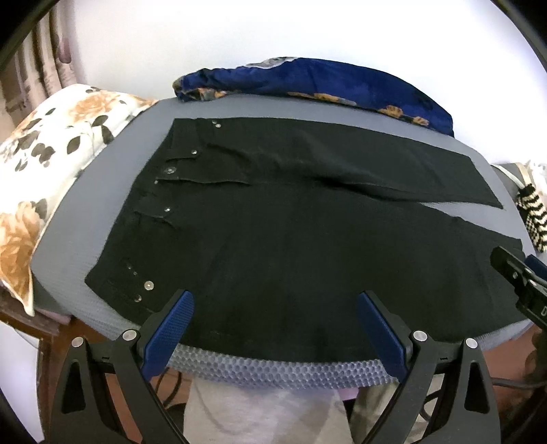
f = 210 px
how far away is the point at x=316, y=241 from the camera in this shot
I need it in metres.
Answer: ~0.217 m
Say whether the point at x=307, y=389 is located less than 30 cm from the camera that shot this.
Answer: yep
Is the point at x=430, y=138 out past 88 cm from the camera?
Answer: nope
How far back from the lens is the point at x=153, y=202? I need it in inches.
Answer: ~9.3 in
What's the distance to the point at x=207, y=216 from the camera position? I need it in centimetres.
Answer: ~22.9 cm
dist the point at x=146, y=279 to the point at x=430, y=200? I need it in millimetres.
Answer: ~404 mm
